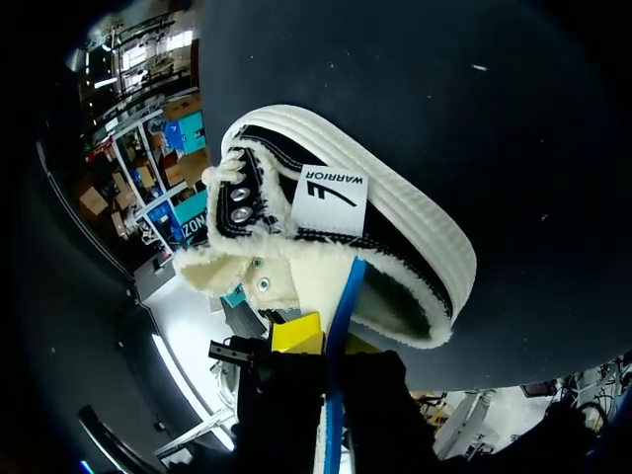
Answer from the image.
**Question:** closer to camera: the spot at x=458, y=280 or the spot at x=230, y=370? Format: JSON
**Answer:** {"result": "spot at x=458, y=280"}

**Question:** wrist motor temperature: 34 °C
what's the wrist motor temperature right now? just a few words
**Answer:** 34 °C

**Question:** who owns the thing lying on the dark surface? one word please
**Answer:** unknown

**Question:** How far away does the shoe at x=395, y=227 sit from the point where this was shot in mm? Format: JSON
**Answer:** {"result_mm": 99}

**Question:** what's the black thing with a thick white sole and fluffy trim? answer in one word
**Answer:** shoe

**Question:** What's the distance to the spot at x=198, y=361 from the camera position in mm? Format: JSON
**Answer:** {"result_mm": 2533}

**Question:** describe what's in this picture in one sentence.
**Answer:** a black and white sneaker with fuzzy cream lining sits on a dark surface by the gripper, with shelves of boxes in the background.

